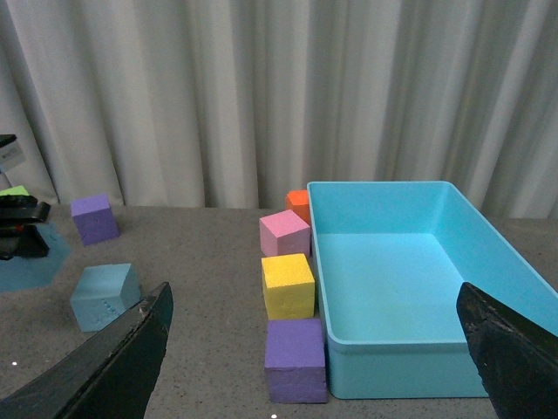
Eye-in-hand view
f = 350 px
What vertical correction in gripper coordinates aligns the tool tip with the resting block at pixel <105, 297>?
The gripper should go 220mm down.
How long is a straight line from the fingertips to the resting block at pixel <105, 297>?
383mm, roughly.
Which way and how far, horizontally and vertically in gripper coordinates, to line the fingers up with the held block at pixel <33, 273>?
The gripper should go 267mm left and 166mm down.
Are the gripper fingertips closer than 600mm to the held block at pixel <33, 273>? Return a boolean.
True
